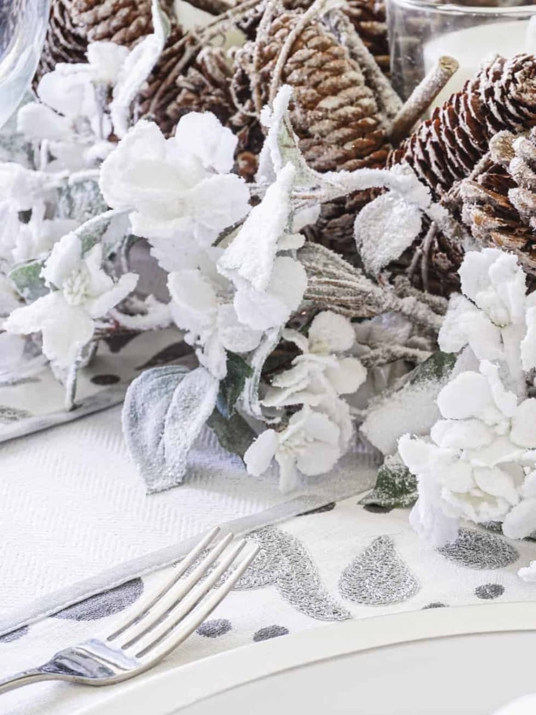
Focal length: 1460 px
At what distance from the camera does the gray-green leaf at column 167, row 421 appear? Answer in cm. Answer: Depth: 54.9 cm.
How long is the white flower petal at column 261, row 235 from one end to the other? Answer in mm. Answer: About 41 mm.
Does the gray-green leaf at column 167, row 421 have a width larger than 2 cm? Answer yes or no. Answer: Yes
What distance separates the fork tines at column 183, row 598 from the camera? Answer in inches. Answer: 18.0 in, roughly.
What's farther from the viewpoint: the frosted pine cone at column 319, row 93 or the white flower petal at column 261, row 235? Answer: The frosted pine cone is more distant.
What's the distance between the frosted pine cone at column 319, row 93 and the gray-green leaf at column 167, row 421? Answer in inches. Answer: Estimated: 5.5 in.
